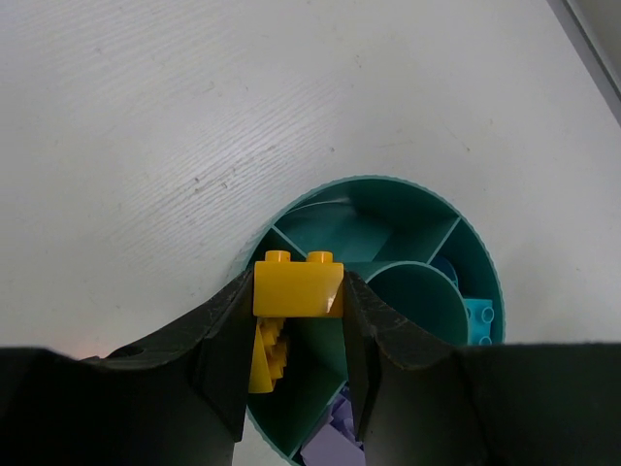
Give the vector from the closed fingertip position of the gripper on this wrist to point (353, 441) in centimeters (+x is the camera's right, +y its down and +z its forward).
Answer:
(2.3, 7.0, 1.1)

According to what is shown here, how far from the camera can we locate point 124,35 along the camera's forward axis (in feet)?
0.816

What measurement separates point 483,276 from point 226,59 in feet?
0.732

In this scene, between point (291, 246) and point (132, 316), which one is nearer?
point (291, 246)

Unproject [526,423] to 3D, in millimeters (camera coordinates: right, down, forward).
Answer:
(17, 15, 30)

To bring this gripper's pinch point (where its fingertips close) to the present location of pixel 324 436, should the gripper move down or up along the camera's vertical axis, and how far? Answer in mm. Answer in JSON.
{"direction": "down", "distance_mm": 67}

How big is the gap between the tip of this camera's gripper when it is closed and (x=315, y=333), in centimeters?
4.7

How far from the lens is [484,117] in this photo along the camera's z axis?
0.331 metres

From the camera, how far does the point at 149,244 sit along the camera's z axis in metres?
0.243

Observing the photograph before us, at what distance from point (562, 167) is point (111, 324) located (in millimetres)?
398

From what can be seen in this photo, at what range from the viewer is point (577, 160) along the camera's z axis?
0.360 m

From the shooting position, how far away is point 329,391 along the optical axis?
0.174 meters

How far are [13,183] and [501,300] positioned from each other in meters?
0.290

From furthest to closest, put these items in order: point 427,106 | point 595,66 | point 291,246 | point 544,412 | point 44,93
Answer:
point 595,66
point 427,106
point 44,93
point 291,246
point 544,412

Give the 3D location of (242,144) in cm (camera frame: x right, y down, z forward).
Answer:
(-5.0, -6.6, 26.6)

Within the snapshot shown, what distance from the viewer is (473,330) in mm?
203

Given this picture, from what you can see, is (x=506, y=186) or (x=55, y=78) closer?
(x=55, y=78)

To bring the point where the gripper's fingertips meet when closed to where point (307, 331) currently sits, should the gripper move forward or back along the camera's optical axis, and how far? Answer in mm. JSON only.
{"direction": "forward", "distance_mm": 46}

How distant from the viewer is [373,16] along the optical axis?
306mm

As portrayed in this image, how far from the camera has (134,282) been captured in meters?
0.239

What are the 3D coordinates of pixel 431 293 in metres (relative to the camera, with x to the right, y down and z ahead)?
(0.057, 0.026, 0.182)

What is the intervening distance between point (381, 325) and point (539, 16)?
16.21 inches

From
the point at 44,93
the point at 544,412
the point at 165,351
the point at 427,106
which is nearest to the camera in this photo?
the point at 544,412

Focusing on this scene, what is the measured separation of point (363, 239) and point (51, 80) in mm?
221

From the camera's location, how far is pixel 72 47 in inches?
9.40

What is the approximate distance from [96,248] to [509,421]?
254 millimetres

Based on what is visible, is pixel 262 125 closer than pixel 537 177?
Yes
